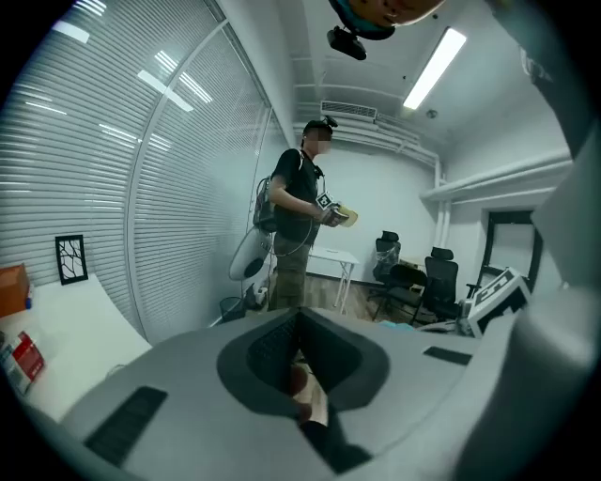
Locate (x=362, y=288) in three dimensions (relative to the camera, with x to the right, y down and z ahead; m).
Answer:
(1.153, 0.939, 2.436)

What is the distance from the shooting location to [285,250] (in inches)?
31.90

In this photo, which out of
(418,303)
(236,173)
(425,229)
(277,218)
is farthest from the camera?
(425,229)

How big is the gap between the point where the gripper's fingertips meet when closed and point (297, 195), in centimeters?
76.5

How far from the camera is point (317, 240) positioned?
261.1 centimetres

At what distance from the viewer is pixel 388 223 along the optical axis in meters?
2.496

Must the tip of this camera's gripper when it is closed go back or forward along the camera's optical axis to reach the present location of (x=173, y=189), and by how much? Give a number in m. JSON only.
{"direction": "forward", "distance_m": 0.454}

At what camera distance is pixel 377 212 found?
2506mm

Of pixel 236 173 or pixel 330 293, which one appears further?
pixel 330 293

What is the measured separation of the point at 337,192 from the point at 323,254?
5.096 feet

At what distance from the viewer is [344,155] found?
2.511 meters

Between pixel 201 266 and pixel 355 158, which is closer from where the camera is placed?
pixel 201 266

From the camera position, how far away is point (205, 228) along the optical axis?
85.9cm

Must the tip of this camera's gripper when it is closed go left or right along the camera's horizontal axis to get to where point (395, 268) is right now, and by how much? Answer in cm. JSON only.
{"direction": "right", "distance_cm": 112.6}

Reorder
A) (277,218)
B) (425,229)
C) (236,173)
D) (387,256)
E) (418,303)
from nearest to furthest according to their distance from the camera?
(277,218)
(236,173)
(418,303)
(387,256)
(425,229)

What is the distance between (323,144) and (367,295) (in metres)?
2.287

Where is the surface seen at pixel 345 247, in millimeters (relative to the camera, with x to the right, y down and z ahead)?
(826, 170, 2583)

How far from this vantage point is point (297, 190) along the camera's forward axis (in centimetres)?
81.0

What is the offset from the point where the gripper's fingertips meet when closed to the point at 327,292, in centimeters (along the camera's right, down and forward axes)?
(41.3, 81.3, 205.3)

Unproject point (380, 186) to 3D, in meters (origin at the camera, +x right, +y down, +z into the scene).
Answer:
(1.563, -1.020, 2.478)

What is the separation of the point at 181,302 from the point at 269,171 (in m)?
1.685

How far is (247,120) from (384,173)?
2.606 metres

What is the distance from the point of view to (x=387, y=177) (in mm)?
2455

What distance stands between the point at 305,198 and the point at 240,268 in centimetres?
61.6

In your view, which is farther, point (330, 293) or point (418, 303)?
point (330, 293)

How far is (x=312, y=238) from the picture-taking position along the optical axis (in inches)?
33.44

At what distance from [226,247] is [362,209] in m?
2.348
